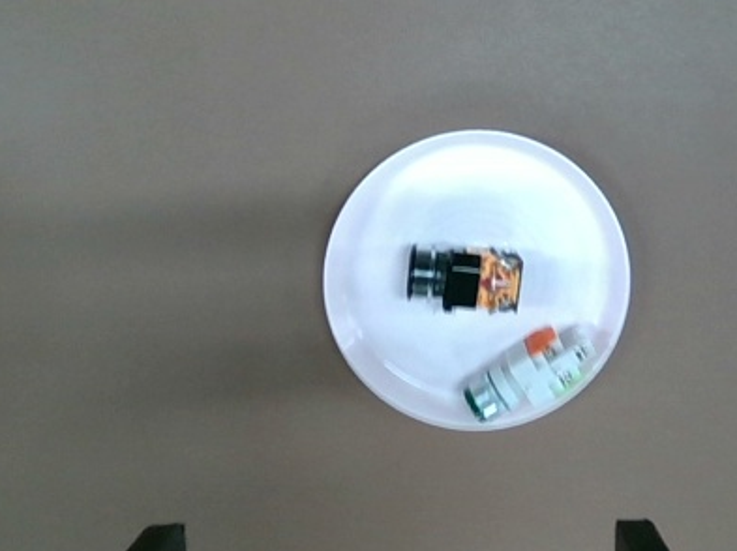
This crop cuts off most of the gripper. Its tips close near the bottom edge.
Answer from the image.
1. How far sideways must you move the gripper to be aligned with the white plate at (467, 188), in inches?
1.0 right
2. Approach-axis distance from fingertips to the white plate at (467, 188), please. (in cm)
28.3
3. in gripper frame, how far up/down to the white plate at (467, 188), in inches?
3.0 up
